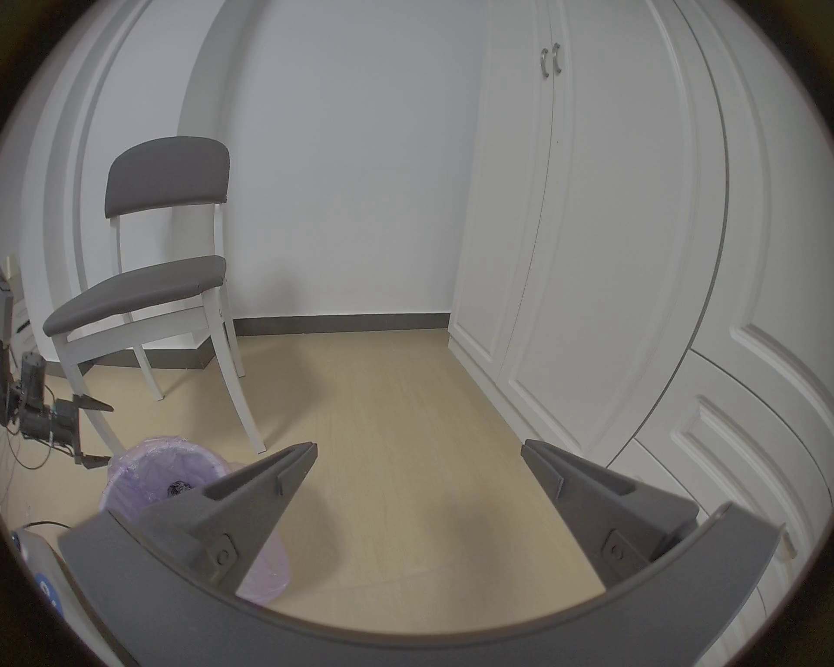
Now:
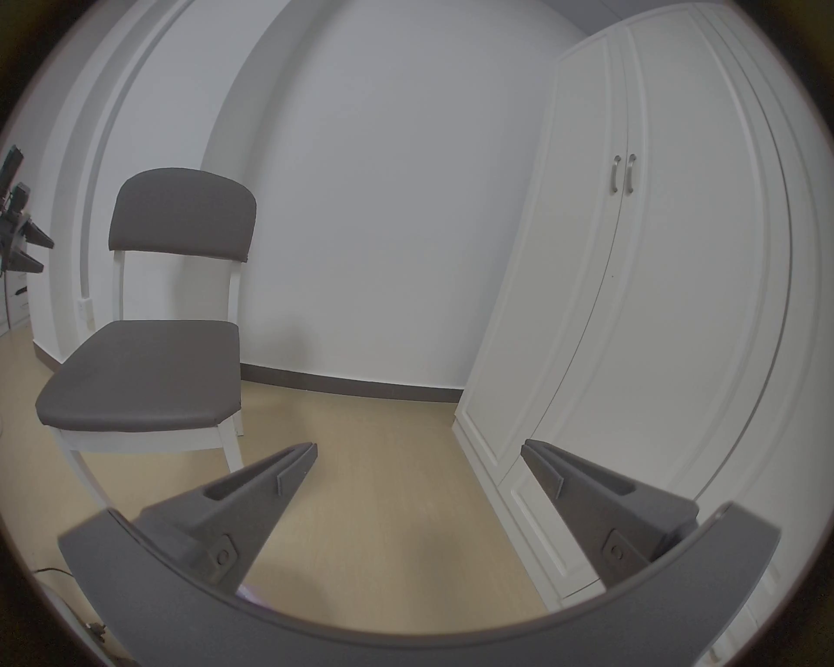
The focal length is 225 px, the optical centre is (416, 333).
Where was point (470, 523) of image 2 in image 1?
[474, 423]
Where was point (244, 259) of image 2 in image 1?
[224, 200]
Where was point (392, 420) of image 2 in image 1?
[387, 346]
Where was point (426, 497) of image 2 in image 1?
[426, 403]
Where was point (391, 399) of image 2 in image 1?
[386, 331]
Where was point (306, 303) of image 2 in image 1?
[288, 247]
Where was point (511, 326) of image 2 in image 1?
[482, 224]
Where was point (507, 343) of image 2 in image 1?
[481, 241]
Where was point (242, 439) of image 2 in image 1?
[244, 380]
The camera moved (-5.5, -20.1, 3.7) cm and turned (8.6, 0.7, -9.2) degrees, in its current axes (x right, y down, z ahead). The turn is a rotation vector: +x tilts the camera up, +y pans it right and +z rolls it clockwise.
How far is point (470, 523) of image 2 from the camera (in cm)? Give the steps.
Same point in image 1: (474, 423)
Lens distortion: too large to triangulate
Depth by eye ≈ 56.8 cm
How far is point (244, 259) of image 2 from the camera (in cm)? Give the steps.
Same point in image 1: (224, 200)
Lens distortion: too large to triangulate
Depth by eye ≈ 46.9 cm
